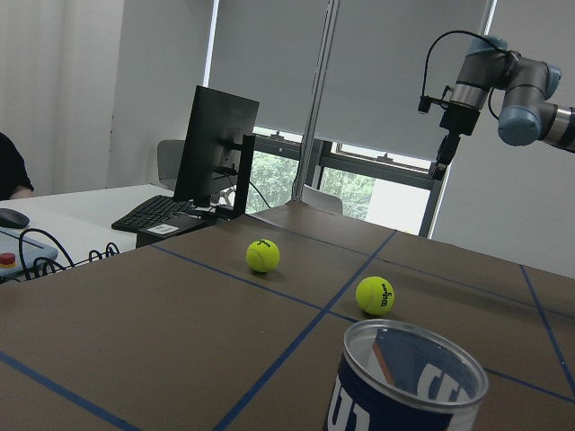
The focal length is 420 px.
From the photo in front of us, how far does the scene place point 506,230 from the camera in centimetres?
242.3

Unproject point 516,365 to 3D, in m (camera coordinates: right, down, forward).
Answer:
(0.373, 0.242, 0.679)

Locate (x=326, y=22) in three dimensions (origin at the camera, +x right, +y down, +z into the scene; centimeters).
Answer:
(13.5, -67.3, 144.3)

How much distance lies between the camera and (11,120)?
7.640 feet

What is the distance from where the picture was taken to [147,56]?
95.14 inches

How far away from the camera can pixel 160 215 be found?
1371 mm

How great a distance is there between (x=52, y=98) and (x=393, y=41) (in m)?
2.027

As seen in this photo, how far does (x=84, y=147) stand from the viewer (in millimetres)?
2382

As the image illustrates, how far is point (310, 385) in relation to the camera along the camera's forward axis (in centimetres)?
52.6

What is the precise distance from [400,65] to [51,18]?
6.534 ft

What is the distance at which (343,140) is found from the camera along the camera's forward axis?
2.741 m

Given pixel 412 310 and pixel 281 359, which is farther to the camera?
pixel 412 310

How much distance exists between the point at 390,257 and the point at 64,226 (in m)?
0.908

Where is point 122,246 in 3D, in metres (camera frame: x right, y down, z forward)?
(-0.439, 0.078, 1.111)

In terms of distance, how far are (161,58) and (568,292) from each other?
2.366m

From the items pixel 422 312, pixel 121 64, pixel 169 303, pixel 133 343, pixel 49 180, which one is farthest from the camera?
pixel 49 180

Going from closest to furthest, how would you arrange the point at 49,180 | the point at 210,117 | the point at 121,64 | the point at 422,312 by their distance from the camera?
the point at 422,312 < the point at 210,117 < the point at 121,64 < the point at 49,180

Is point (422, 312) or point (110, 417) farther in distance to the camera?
point (422, 312)

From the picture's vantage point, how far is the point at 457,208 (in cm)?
251.1

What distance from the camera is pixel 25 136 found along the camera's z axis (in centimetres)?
235.9

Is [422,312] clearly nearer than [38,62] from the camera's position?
Yes

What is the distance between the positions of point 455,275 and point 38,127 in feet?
7.665

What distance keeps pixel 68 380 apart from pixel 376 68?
8.328 ft
